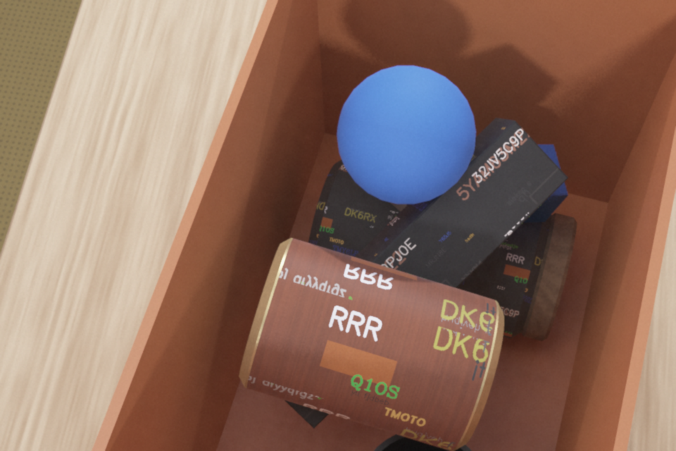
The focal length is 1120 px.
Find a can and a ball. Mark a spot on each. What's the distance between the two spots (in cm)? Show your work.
Can: at (373, 345), depth ≈ 49.5 cm
Ball: at (406, 134), depth ≈ 50.8 cm
Gap in the image plane ≈ 9.5 cm
Depth gap = 50.8 − 49.5 = 1.3 cm
Total distance = √(gap in the image plane² + depth gap²) = √(9.5² + 1.3²) = 9.6 cm
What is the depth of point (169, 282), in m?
0.467
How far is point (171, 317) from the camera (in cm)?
48.4
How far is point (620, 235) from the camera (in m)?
0.603
